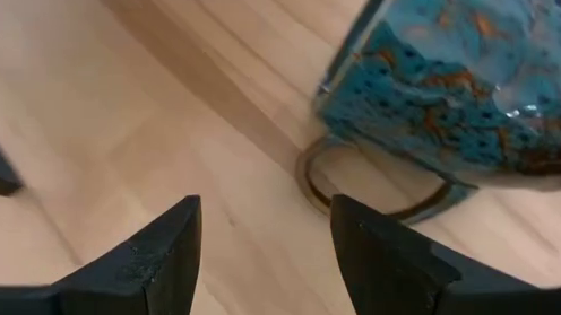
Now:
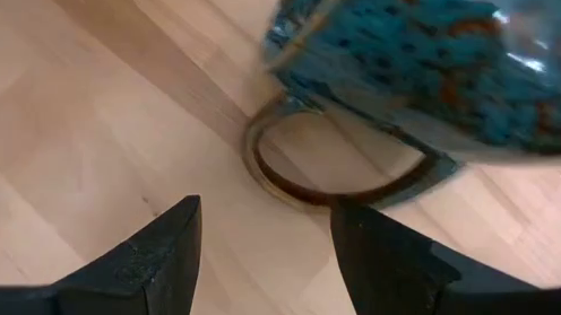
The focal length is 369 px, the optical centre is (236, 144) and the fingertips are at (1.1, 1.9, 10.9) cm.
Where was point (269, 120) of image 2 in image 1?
[314, 151]
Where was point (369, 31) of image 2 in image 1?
[371, 84]
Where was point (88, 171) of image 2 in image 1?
[186, 187]
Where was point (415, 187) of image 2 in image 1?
[435, 208]
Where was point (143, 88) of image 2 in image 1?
[228, 131]
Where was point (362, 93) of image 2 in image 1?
[374, 125]
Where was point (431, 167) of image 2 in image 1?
[448, 191]
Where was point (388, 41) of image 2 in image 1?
[384, 90]
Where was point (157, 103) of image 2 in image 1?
[237, 141]
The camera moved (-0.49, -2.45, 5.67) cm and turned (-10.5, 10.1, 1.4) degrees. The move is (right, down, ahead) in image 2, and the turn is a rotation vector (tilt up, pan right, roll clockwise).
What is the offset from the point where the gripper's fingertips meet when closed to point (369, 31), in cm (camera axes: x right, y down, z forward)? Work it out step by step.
Same point in image 1: (371, 84)
Lens distortion: small
With the camera's turn undone = (371, 84) rotated by (10.5, -10.1, -1.4) degrees = (303, 14)
Shift in x = 303 - 369 = -66 px
Pixels from centre = 303 - 236 = 67 px
Depth = (focal length · move right - pixels from centre · move ahead) / shift = (369 · (-0.49) - 67 · 5.67) / (-66) = (-180.81 - 379.89) / (-66) = -560.7 / (-66) = 8.5 cm
Right of the camera = (x - centre x) · depth / focal length = (369 - 236) · 8.5 / 369 = 3.1 cm
Down from the camera = (y - centre y) · depth / focal length = (31 - 144) · 8.5 / 369 = -2.6 cm
Offset = (right, down, depth) - fingertips = (3.1, -2.6, 8.5) - (1.1, 1.9, 10.9) = (2.0, -4.5, -2.4) cm
Would the fingertips close on that exact spot? no
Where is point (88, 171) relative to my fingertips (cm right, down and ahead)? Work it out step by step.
Same point in image 1: (186, 187)
Lens distortion: small
With the camera's turn undone = (186, 187) rotated by (10.5, -10.1, -1.4) degrees = (118, 121)
Shift in y = 121 - 171 = -50 px
Pixels from centre = 121 - 144 = -23 px
Depth = (focal length · move down - pixels from centre · move ahead) / shift = (369 · (-2.45) - (-23) · 5.67) / (-50) = (-904.05 - (-130.41)) / (-50) = -773.64 / (-50) = 15.5 cm
Right of the camera = (x - centre x) · depth / focal length = (88 - 236) · 15.5 / 369 = -6.2 cm
Down from the camera = (y - centre y) · depth / focal length = (171 - 144) · 15.5 / 369 = 1.1 cm
Offset = (right, down, depth) - fingertips = (-6.2, 1.1, 15.5) - (1.1, 1.9, 10.9) = (-7.3, -0.8, 4.6) cm
Would the fingertips close on that exact spot? no
